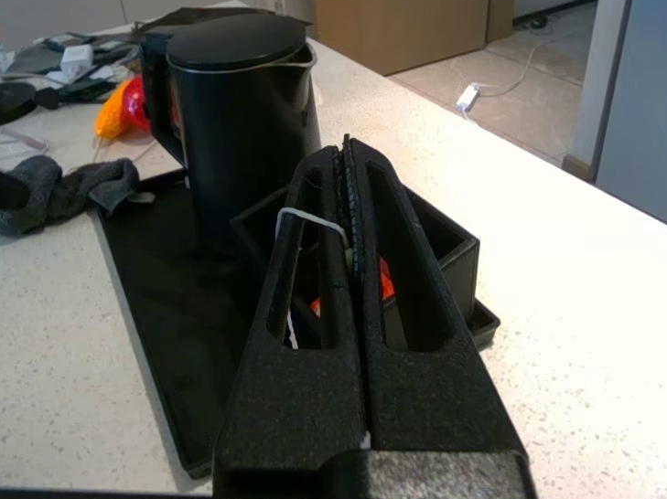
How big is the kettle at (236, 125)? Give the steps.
Actual span ≈ 16.7 cm
Edges: (221, 17), (248, 206)
Span in pixels = √((248 - 221)² + (206 - 17)²) = 191 px
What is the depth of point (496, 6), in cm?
272.4
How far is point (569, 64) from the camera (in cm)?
256.2
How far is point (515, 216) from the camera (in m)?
0.55
